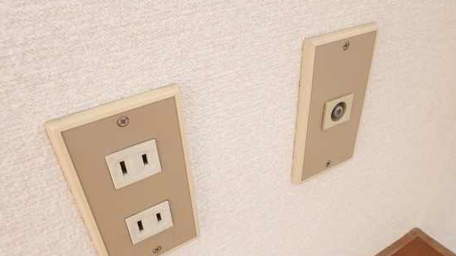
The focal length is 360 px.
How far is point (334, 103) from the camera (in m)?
0.27
